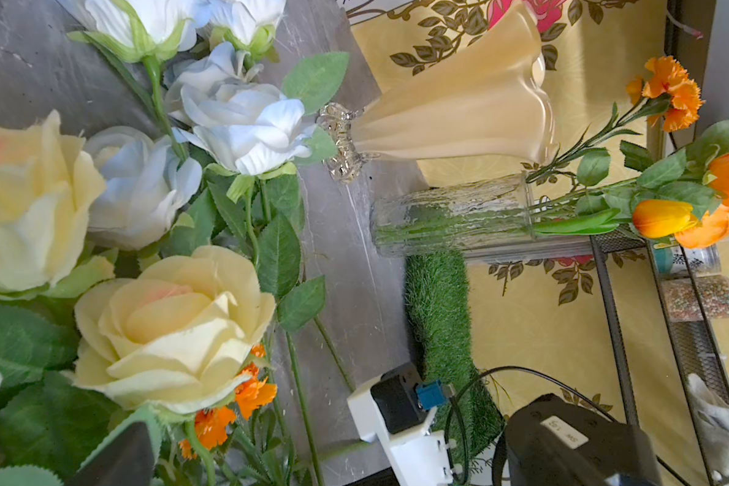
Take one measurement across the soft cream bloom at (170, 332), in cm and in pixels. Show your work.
Physical size ~ 6.1 cm
Opposite edges: (146, 269), (201, 409)
Size in pixels = sqrt((201 - 146)**2 + (409 - 269)**2) = 150 px
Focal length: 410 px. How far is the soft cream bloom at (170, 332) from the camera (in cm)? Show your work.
Distance from the camera = focal length * physical size / size in pixels = 410 * 6.1 / 150 = 16.7 cm
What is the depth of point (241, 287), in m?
0.181
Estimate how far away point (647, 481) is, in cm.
18.8
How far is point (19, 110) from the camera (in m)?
0.210
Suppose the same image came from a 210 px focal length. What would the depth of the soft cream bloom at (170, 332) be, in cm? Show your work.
Distance from the camera = focal length * physical size / size in pixels = 210 * 6.1 / 150 = 8.5 cm
